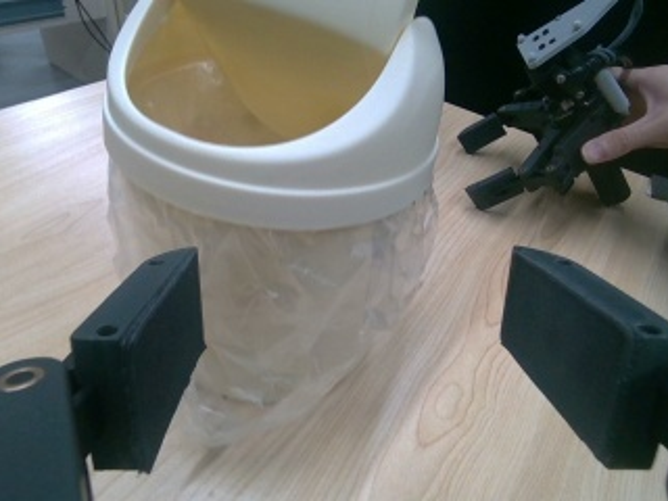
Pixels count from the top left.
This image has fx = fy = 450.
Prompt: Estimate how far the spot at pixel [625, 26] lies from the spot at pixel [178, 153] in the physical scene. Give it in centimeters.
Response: About 37 cm.

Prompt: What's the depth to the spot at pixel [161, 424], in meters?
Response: About 0.07 m.

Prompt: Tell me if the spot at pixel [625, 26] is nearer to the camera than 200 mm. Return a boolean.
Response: False

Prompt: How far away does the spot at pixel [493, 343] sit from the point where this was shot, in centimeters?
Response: About 28 cm.

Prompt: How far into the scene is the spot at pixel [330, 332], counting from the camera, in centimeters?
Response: About 17 cm.

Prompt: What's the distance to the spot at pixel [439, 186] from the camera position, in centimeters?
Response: About 40 cm.

